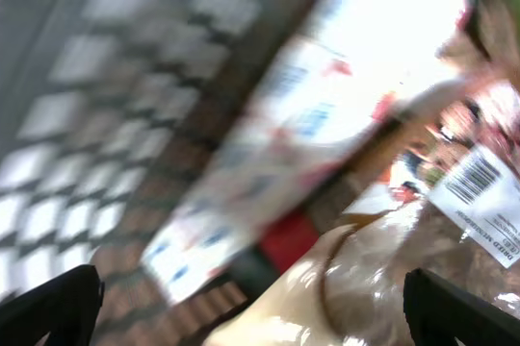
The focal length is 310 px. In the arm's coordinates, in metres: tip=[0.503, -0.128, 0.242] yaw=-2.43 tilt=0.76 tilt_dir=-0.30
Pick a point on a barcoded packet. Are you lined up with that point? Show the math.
Barcoded packet: pixel (490, 208)
Spot straight below the gripper: (326, 256)
Error right in the image ≈ 0.084 m
Error up in the image ≈ 0.028 m
Image right, in the arm's axes = (cos(yaw), sin(yaw)) = (cos(-2.43), sin(-2.43)) = (-0.757, -0.653)
Image up, in the arm's axes = (-sin(yaw), cos(yaw)) = (0.653, -0.757)
Move = error right * image right + error up * image up = 0.084 * (-0.757, -0.653) + 0.028 * (0.653, -0.757) = (-0.045, -0.076) m
Target = tip + move = (0.503, -0.128) + (-0.045, -0.076) = (0.458, -0.204) m
Length of the move = sqrt((-0.045)^2 + (-0.076)^2) = 0.088 m
Lined up (within 0.02 m)? 0.088 >= 0.02, so no
